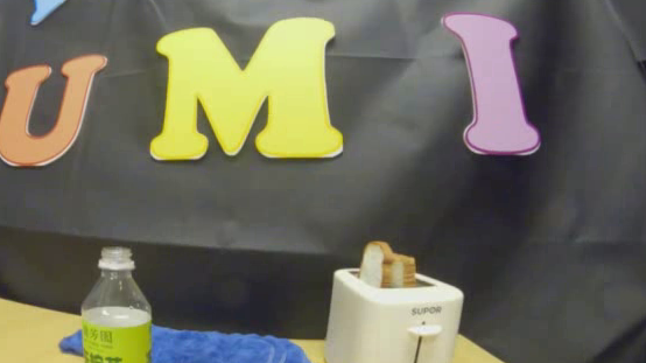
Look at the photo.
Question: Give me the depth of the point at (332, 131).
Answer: 637 mm.

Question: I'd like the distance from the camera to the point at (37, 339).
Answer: 417 mm.

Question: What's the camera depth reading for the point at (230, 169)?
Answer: 636 mm.

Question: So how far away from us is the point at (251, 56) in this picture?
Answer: 694 mm.

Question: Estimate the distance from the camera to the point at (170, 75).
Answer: 693 mm.

